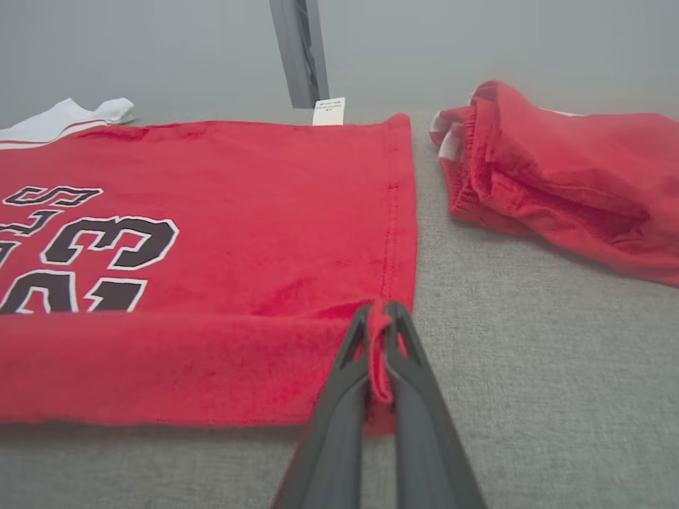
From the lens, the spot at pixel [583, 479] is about 0.115 m away.
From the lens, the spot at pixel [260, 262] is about 0.187 m away.
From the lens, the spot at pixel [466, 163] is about 0.188 m away.
